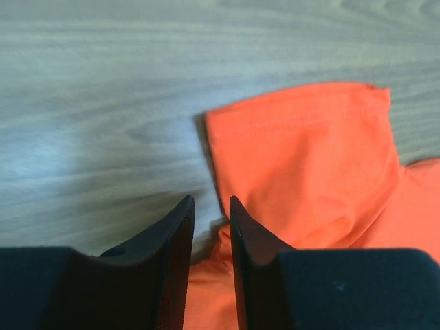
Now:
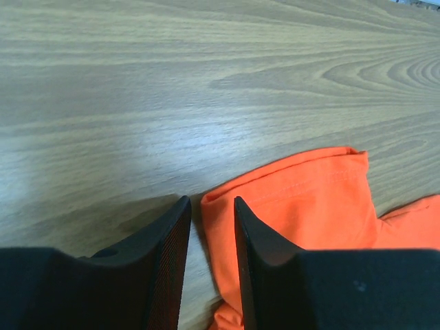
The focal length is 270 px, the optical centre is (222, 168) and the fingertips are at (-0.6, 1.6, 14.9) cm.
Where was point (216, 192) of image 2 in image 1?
[222, 111]
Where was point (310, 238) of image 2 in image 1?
[321, 171]
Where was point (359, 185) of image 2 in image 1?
[379, 124]
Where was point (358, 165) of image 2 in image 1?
[379, 101]
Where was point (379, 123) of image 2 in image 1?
[407, 63]
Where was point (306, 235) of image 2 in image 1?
[317, 167]
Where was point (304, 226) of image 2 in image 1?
[315, 157]
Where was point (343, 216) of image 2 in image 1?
[360, 155]
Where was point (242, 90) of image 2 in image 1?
[252, 12]
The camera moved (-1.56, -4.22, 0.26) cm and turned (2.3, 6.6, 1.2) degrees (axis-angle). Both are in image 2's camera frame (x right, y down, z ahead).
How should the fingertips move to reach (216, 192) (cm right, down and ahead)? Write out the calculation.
Match in image 1: (222, 111)
Lens distortion: small
With the camera's turn undone = (222, 111) rotated by (-2.3, -6.6, -1.2) degrees = (190, 122)
Disparity in y = 122 − 192 = -70 px
Pixels from centre = 122 − 168 = -46 px
Depth = (focal length × move down − pixels from centre × move ahead) / disparity = (270 × (-4.22) − (-46) × 0.26) / (-70) = (-1139.4 − (-11.96)) / (-70) = -1127.44 / (-70) = 16.1 cm
Right of the camera = (x − centre x) × depth / focal length = (216 − 222) × 16.1 / 270 = -0.4 cm
Down from the camera = (y − centre y) × depth / focal length = (192 − 168) × 16.1 / 270 = 1.4 cm
From the fingertips = (right, down, depth) − fingertips = (-0.4, 1.4, 16.1) − (-0.6, 1.6, 14.9) = (0.2, -0.2, 1.2) cm
Between the fingers? maybe
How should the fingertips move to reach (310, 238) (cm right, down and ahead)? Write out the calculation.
Match in image 1: (321, 171)
Lens distortion: small
With the camera's turn undone = (321, 171) rotated by (-2.3, -6.6, -1.2) degrees = (287, 180)
Disparity in y = 180 − 238 = -58 px
Pixels from centre = 180 − 168 = 12 px
Depth = (focal length × move down − pixels from centre × move ahead) / disparity = (270 × (-4.22) − 12 × 0.26) / (-58) = (-1139.4 − 3.12) / (-58) = -1142.52 / (-58) = 19.7 cm
Right of the camera = (x − centre x) × depth / focal length = (310 − 222) × 19.7 / 270 = 6.4 cm
Down from the camera = (y − centre y) × depth / focal length = (238 − 168) × 19.7 / 270 = 5.1 cm
From the fingertips = (right, down, depth) − fingertips = (6.4, 5.1, 19.7) − (-0.6, 1.6, 14.9) = (7.0, 3.5, 4.8) cm
Between the fingers? no
